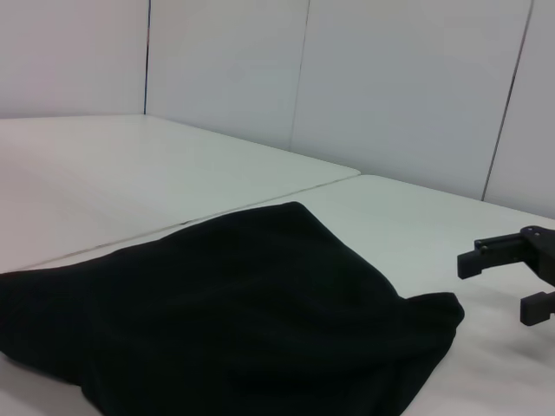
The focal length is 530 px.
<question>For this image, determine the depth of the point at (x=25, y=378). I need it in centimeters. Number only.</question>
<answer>30.0</answer>
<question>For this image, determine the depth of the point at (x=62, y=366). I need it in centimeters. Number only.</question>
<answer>31.0</answer>
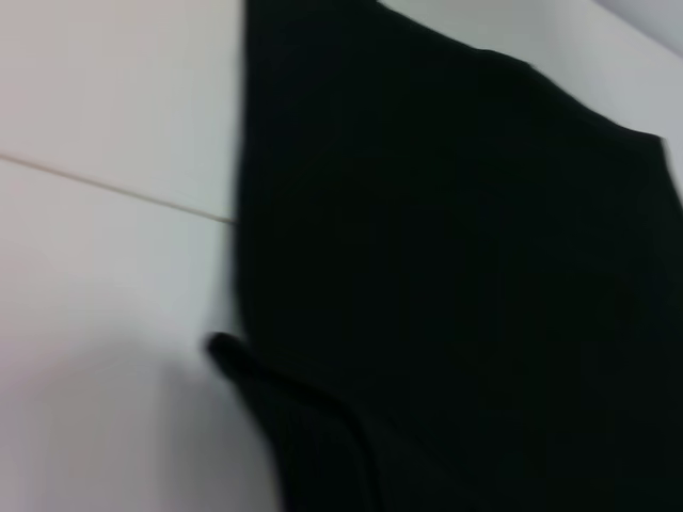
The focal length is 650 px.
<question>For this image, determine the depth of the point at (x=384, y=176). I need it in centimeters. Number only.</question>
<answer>44.8</answer>
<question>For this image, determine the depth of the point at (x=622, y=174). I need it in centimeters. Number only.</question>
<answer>65.3</answer>
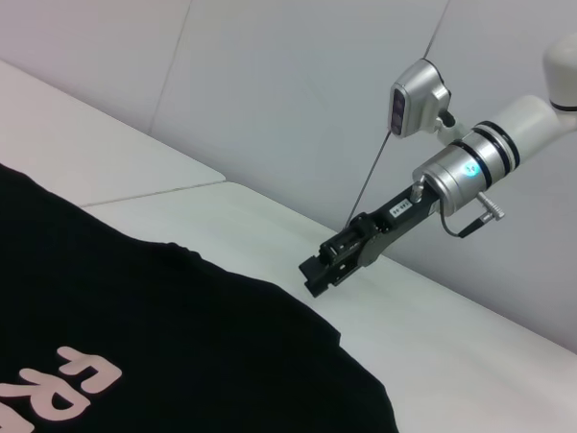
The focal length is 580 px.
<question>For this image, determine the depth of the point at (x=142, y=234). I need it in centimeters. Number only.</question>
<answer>59.0</answer>
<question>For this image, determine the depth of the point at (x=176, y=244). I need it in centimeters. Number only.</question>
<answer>57.4</answer>
